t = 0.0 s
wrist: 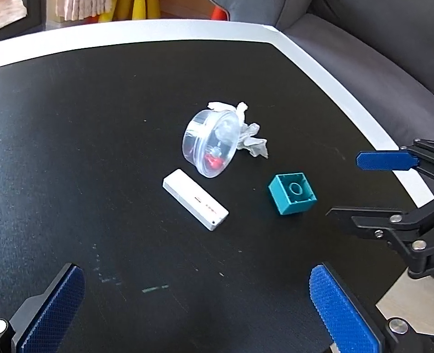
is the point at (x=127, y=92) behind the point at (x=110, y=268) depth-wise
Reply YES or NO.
YES

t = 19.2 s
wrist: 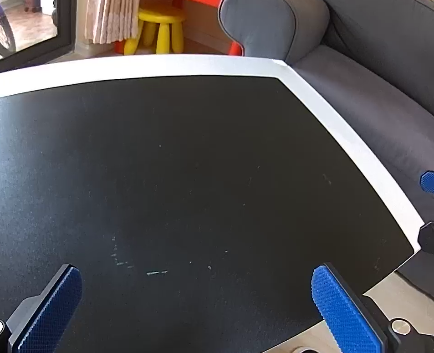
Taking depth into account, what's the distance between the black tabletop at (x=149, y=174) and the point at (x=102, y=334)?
0.183 m

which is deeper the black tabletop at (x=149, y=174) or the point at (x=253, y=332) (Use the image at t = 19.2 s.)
the black tabletop at (x=149, y=174)

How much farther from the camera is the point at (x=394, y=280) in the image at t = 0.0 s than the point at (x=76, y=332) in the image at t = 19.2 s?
0.056 m

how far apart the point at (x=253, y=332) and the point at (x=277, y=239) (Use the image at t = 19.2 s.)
0.108 m

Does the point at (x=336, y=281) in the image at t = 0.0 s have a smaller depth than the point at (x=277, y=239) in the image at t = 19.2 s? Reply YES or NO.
YES

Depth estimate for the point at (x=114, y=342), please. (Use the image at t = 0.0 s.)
0.148 m

